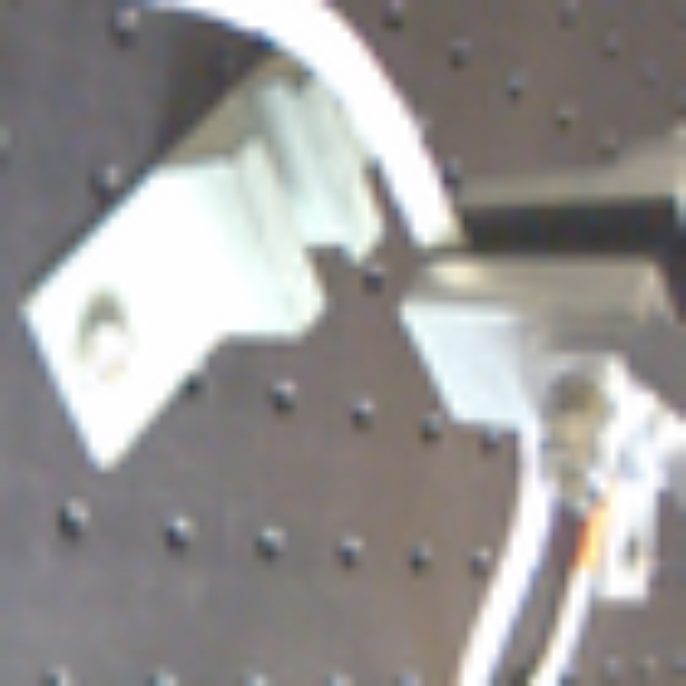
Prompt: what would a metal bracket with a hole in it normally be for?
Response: mounting or holding something in place

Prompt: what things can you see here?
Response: metal brackets, white cables, a dark board with rows of holes

Prompt: Which is nearer to us in this shot, the point at x=553, y=524 or the fixture seen at x=200, y=259?
Response: the fixture seen at x=200, y=259

Prompt: What's the depth of the point at x=543, y=93 in this frame? Roughly is fine. Say it as you would aloud.
Response: twelve inches

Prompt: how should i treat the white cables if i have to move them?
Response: gently, without yanking or kinking them

